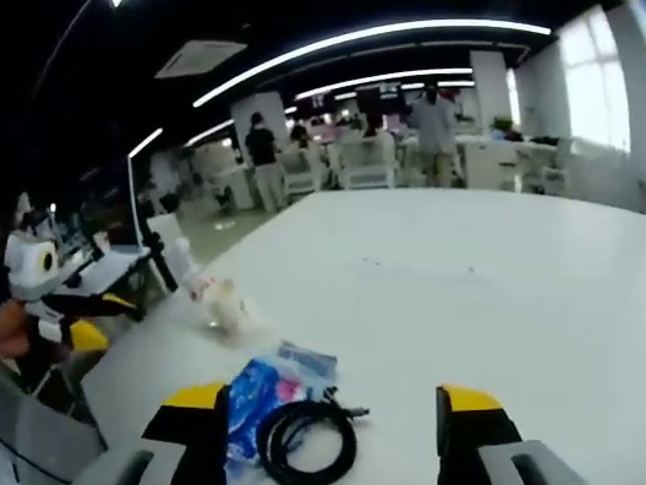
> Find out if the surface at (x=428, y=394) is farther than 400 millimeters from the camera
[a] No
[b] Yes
a
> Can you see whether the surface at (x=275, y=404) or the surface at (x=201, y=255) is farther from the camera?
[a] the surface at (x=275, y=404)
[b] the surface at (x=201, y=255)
b
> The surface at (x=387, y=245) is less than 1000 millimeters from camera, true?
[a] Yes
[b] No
a
